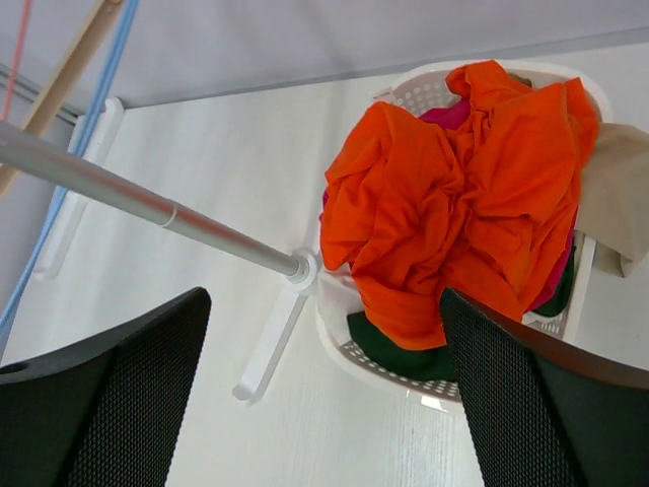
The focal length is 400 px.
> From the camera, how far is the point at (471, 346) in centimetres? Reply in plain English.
Along the camera's viewing axis, the point at (471, 346) is 12.1 centimetres out.
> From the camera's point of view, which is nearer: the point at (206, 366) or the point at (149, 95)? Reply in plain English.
Between the point at (149, 95) and the point at (206, 366), the nearer to the camera turns out to be the point at (206, 366).
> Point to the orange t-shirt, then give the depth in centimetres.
(456, 203), 32.6 centimetres
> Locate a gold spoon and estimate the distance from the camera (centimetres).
No gold spoon in view, so I can't say.
